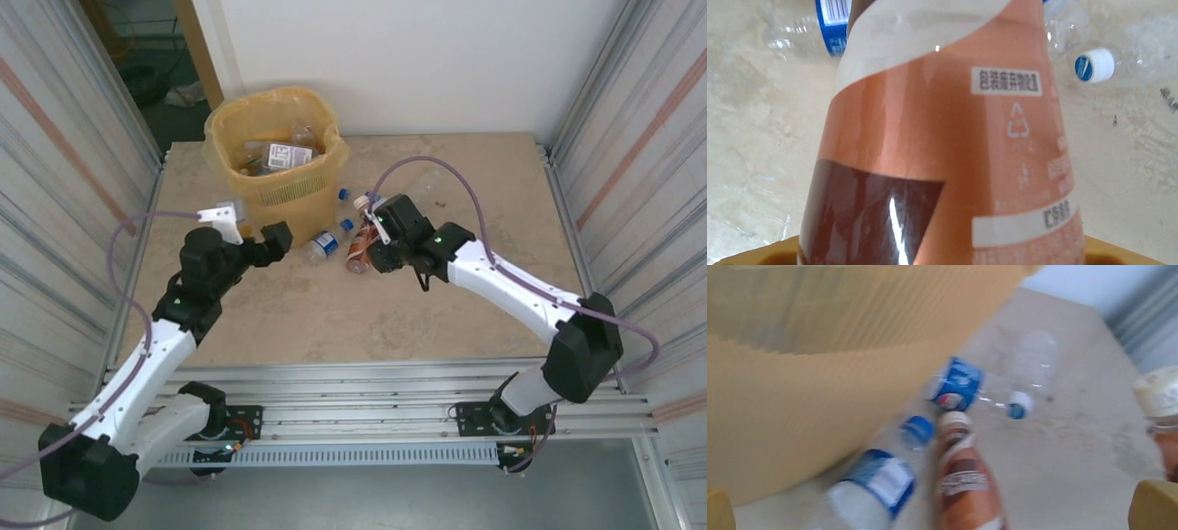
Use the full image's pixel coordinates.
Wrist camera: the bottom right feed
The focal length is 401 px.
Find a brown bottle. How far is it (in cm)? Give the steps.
Pixel: (970, 503)
Opposite edges: (934, 495), (994, 479)
Apparent size = √((994 − 934)² + (495 − 479)²) = 62 px
True size ≈ 5.7 cm
Distance = focal length × true size ÷ apparent size = 401 × 5.7 ÷ 62 = 36.9 cm
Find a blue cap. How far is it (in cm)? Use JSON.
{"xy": [1018, 410], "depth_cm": 48.1}
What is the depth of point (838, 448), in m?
0.302
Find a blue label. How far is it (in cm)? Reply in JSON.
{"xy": [883, 479], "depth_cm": 31.2}
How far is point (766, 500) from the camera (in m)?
0.316
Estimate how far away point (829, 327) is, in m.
0.159
